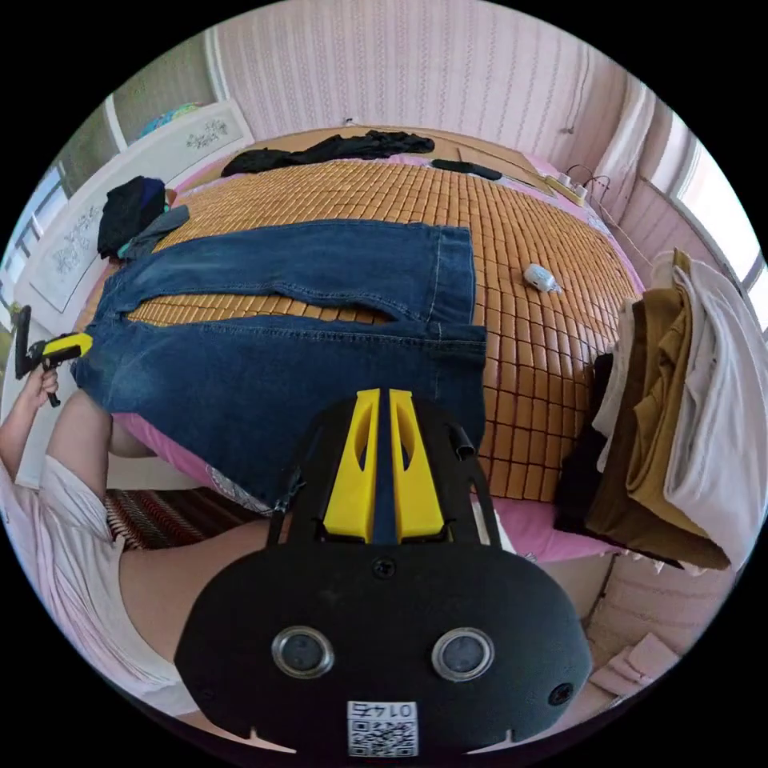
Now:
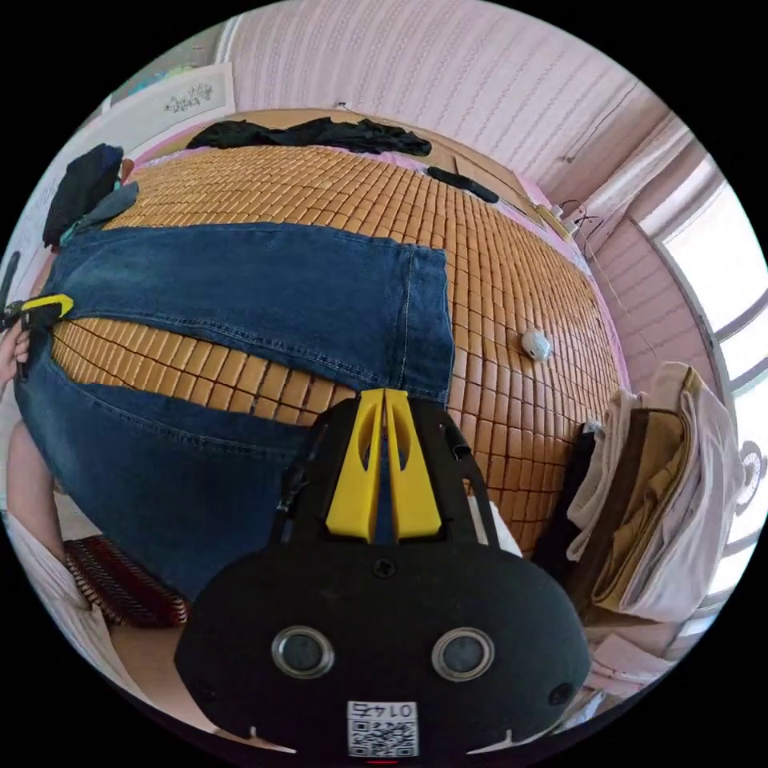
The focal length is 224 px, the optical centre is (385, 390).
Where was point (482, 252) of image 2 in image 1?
[484, 215]
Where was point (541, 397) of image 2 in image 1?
[550, 320]
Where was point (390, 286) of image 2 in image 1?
[401, 245]
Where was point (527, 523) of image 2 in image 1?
[550, 435]
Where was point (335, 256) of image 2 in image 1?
[357, 232]
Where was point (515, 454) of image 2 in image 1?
[526, 363]
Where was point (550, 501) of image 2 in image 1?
[574, 417]
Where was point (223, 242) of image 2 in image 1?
[271, 235]
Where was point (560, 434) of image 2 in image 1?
[577, 355]
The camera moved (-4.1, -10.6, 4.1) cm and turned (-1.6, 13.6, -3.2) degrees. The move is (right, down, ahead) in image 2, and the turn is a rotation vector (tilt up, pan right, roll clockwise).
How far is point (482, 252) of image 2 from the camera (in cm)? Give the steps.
Match in image 1: (484, 215)
Lens distortion: too large to triangulate
Estimated depth ~ 34.2 cm
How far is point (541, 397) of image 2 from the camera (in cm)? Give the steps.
Match in image 1: (550, 320)
Lens distortion: too large to triangulate
Estimated depth ~ 26.9 cm
